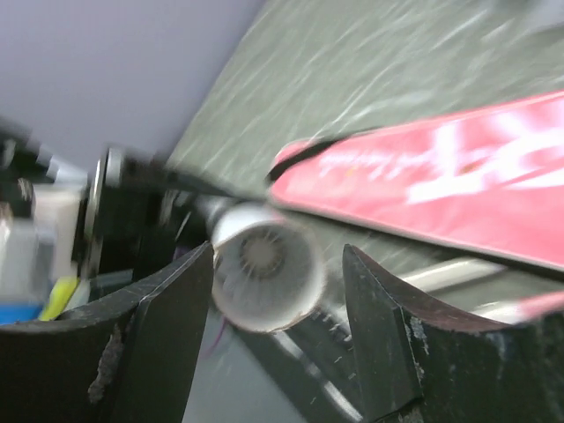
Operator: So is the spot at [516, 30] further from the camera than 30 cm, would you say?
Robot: Yes
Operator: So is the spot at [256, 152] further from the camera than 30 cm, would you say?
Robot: Yes
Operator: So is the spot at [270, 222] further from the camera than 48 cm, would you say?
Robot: No
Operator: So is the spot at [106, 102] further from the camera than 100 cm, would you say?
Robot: No
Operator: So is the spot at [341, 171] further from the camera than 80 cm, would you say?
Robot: No
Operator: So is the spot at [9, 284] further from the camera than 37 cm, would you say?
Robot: No
